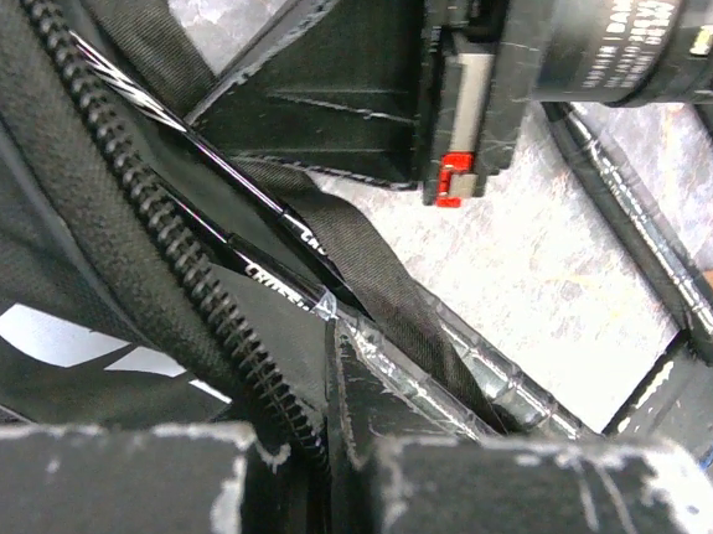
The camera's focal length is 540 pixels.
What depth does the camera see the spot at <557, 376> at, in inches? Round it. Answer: I'd estimate 11 inches.
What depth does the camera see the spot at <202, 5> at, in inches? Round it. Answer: I'd estimate 8 inches.
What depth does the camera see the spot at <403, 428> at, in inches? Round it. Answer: I'd estimate 3 inches.
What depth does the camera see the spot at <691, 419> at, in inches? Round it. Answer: I'd estimate 13 inches.
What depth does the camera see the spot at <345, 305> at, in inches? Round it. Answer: I'd estimate 8 inches.
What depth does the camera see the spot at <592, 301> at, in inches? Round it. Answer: I'd estimate 12 inches.
